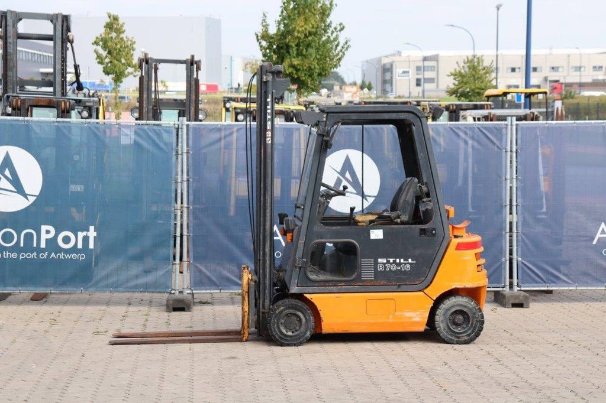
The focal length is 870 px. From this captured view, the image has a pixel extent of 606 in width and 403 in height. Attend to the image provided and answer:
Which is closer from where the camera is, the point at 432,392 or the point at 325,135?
the point at 432,392

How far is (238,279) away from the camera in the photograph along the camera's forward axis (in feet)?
35.8

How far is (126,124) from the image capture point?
35.2 feet

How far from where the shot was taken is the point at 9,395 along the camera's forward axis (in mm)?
7055

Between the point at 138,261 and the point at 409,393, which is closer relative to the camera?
the point at 409,393

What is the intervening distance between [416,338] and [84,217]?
4.32 meters

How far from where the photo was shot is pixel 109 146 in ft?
35.2

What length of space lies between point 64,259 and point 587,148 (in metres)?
6.67

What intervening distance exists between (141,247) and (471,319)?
4235 millimetres

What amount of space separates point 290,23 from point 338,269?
28430 millimetres

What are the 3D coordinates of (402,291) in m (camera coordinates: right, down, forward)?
(1.00, 0.91, 8.77)

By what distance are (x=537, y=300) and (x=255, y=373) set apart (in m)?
5.26

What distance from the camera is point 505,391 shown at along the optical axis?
717cm

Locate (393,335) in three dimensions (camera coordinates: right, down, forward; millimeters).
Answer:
(973, 1451, 9414)

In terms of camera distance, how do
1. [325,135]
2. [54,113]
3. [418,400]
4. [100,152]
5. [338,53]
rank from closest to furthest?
[418,400], [325,135], [100,152], [54,113], [338,53]

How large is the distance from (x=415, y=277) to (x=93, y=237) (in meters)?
4.18

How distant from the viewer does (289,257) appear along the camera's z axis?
893 cm

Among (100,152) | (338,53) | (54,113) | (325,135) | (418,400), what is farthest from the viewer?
(338,53)

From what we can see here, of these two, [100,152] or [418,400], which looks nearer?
[418,400]

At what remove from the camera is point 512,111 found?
20.2 m

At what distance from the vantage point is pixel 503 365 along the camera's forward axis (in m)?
8.07

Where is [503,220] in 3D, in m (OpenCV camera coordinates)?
(2.54, 0.24, 11.06)

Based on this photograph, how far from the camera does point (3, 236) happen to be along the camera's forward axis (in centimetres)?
1061
